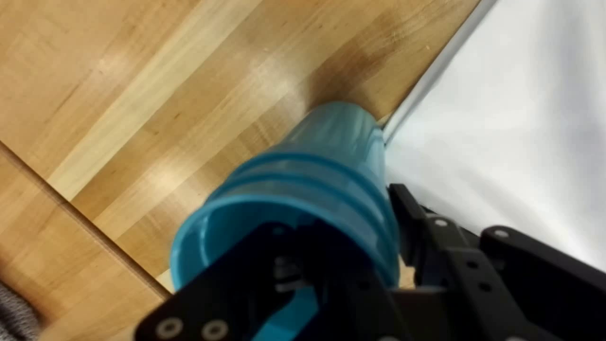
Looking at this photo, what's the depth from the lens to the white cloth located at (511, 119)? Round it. Around 8 inches.
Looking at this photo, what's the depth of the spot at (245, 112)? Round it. Around 10 inches.
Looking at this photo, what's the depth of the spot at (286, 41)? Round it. Around 9 inches.
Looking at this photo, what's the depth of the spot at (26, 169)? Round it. Around 12 inches.
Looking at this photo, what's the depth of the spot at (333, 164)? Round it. Around 5 inches.
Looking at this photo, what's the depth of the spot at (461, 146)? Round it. Around 9 inches.
